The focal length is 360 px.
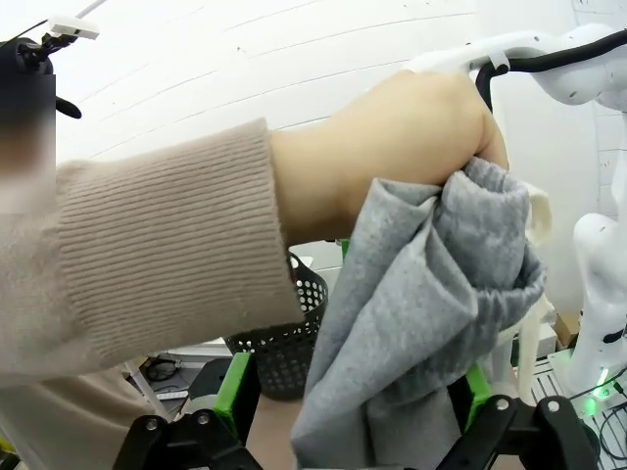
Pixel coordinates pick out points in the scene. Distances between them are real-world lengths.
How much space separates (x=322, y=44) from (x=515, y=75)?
92.3cm

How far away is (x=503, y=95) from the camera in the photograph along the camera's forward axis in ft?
4.505

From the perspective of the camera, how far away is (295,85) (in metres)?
1.574

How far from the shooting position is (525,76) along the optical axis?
1316mm

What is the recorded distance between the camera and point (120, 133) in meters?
1.766

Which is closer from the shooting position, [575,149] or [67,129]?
[575,149]

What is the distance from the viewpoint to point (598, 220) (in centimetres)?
53.9

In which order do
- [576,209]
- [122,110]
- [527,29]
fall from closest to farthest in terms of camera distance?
1. [527,29]
2. [576,209]
3. [122,110]

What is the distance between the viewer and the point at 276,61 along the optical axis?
154.5 cm

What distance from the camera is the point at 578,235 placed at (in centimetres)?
58.4

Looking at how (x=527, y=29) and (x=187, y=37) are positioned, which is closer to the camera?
(x=527, y=29)

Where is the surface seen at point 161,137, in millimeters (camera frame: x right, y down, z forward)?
(-821, -549, 1745)

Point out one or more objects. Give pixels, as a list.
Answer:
- grey cloth (421, 323)

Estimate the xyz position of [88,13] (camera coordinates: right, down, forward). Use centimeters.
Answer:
(-135.9, -136.9, 151.1)

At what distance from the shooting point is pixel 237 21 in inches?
58.77

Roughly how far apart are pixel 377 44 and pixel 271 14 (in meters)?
0.533

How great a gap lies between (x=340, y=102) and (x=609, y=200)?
1.529 metres

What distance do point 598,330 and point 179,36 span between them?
204.4 centimetres
